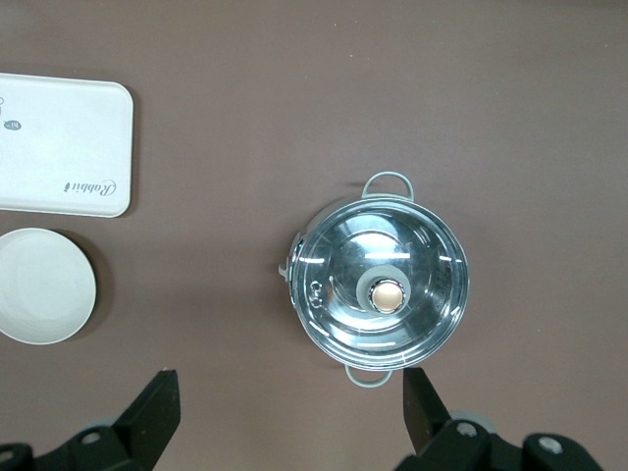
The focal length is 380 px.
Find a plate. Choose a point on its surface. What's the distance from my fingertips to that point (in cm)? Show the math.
Where the fingertips would meet: pixel (291, 375), depth ≈ 16.4 cm
Plate: pixel (46, 274), depth ≈ 64.6 cm
Forward = object depth − fingertip depth = 64.6 − 16.4 = 48.2 cm
Right of the fingertips ≈ -45.2 cm
Down from the fingertips ≈ 0.4 cm
Straight-line distance = √(forward² + right² + down²) = √(48.2² + (-45.2)² + 0.4²) = 66.1 cm
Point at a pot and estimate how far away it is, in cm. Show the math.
Pixel: (376, 275)
Edges: (305, 330), (451, 232)
Apparent span = √((451 − 305)² + (330 − 232)²) = 176 px
True span ≈ 23.9 cm
Depth = focal length × true span ÷ apparent span = 380 × 23.9 ÷ 176 = 51.6 cm
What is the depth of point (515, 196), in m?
0.633
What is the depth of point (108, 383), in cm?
66.8
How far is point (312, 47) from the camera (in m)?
0.611
